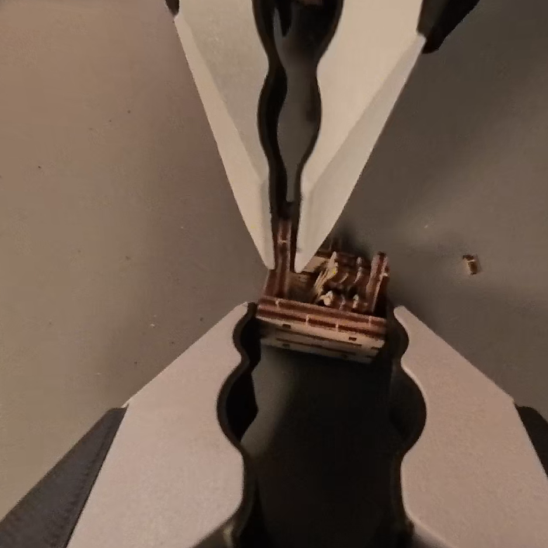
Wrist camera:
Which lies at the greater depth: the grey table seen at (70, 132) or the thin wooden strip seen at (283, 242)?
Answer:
the grey table
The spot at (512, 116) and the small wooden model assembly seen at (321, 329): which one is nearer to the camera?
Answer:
the small wooden model assembly seen at (321, 329)
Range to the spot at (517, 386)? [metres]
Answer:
0.14 m
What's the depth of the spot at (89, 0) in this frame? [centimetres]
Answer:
22 cm
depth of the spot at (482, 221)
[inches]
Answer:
7 in
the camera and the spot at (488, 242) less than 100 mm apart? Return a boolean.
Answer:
false
